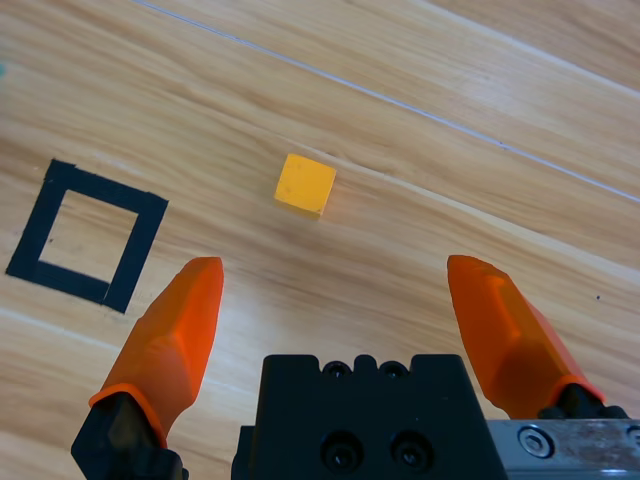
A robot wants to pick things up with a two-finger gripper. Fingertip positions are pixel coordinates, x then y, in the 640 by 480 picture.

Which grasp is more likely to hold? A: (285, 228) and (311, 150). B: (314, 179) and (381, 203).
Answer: A

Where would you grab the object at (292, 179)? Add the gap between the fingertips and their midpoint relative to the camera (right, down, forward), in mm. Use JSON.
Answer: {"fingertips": [[269, 178], [337, 202]], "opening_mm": 62, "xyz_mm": [-14, -49, 334]}

